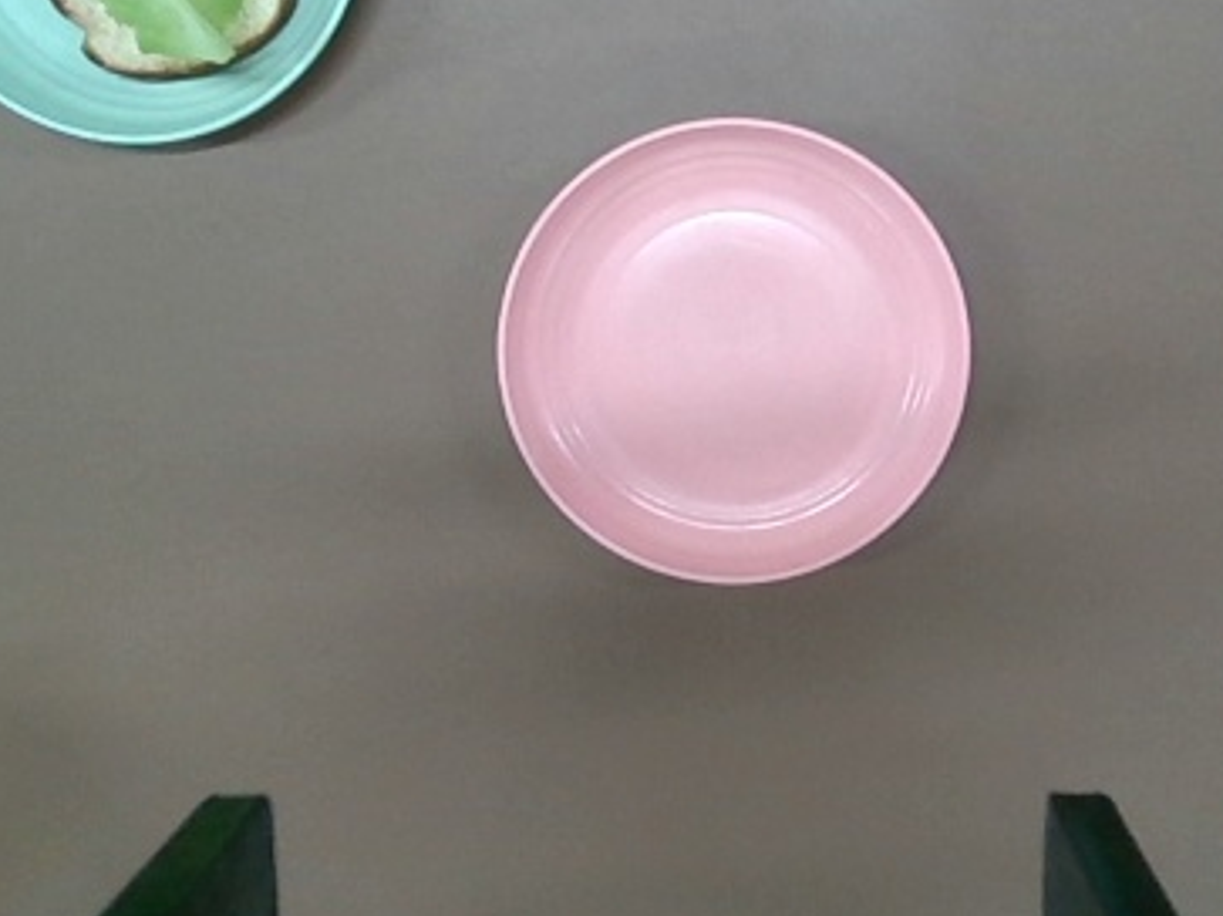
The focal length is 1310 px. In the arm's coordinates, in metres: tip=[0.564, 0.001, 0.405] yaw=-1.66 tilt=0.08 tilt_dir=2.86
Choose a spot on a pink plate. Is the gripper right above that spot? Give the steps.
Pink plate: pixel (729, 348)
Spot straight below the gripper: (735, 319)
Gap right in the image ≈ -0.003 m
Gap up in the image ≈ -0.012 m
Image right, in the arm's axes = (cos(yaw), sin(yaw)) = (cos(-1.66), sin(-1.66)) = (-0.089, -0.996)
Image up, in the arm's axes = (-sin(yaw), cos(yaw)) = (0.996, -0.089)
Move = gap right * image right + gap up * image up = -0.003 * (-0.089, -0.996) + (-0.012) * (0.996, -0.089) = (-0.012, 0.004) m
Goal = tip + move = (0.564, 0.001) + (-0.012, 0.004) = (0.552, 0.005) m
Distance to move = sqrt((-0.012)^2 + 0.004^2) = 0.013 m
Lined up (within 0.02 m)? 0.013 < 0.02, so yes
